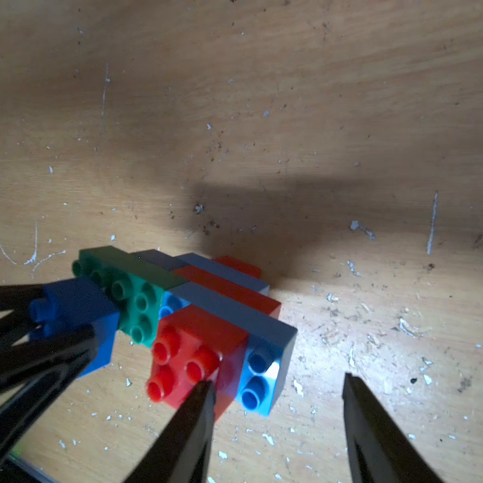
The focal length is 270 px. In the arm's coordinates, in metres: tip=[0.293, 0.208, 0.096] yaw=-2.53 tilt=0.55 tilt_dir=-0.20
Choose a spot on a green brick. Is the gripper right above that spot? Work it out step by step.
Green brick: at (135, 282)
Spot straight below the gripper: (286, 374)
Error right in the picture: about -0.079 m
Error up in the picture: about 0.026 m
Picture right, in the arm's axes = (cos(yaw), sin(yaw)) = (cos(-2.53), sin(-2.53)) = (-0.819, -0.574)
Picture up, in the arm's axes = (-sin(yaw), cos(yaw)) = (0.574, -0.819)
Move = error right * picture right + error up * picture up = -0.079 * (-0.819, -0.574) + 0.026 * (0.574, -0.819) = (0.080, 0.024) m
Target = tip + move = (0.293, 0.208) + (0.080, 0.024) = (0.373, 0.232) m
Length of the move = sqrt(0.080^2 + 0.024^2) = 0.084 m
Lined up (within 0.02 m)? 0.084 >= 0.02, so no
